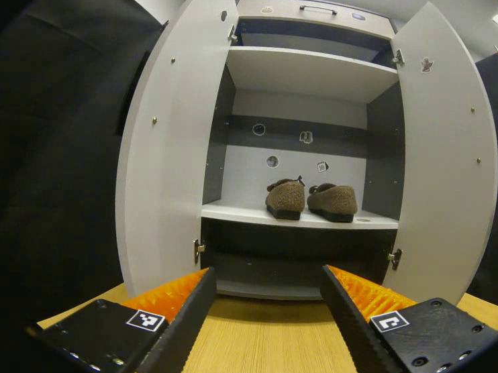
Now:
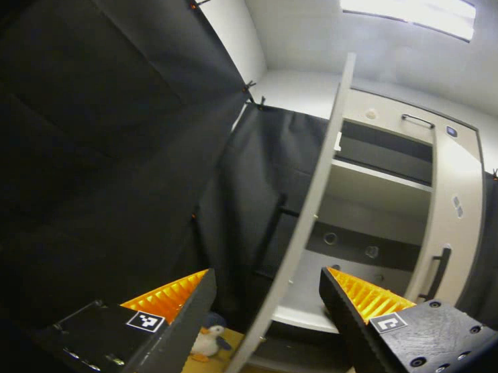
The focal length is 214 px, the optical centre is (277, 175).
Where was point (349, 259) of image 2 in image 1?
[283, 149]
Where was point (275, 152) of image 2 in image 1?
hidden
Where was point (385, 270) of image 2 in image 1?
[327, 156]
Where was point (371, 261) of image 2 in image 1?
[309, 148]
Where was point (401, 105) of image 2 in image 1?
[301, 1]
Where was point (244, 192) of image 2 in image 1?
hidden
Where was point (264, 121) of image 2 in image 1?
hidden
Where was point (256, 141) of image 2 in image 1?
hidden
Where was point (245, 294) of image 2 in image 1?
hidden
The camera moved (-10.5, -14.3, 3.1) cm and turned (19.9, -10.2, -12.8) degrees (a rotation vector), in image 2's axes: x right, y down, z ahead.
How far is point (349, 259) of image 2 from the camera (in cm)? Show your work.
Same point in image 1: (283, 149)
Lens distortion: too large to triangulate
Estimated depth: about 60.5 cm
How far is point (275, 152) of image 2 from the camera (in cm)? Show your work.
Same point in image 1: hidden, so can't triangulate
Estimated depth: about 102.1 cm
